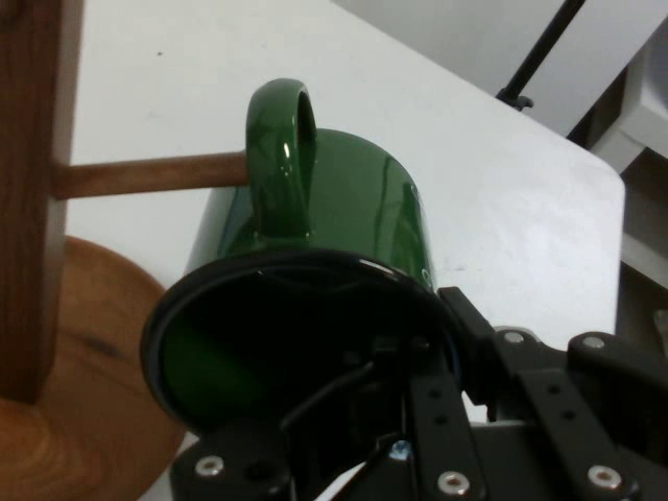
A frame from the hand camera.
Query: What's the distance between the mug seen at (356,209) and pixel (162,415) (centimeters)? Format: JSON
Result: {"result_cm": 16}
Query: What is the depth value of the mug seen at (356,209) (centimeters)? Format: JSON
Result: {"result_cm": 17}
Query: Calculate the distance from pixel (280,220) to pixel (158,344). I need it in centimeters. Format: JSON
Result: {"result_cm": 4}
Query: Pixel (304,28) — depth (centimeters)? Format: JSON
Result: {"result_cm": 55}
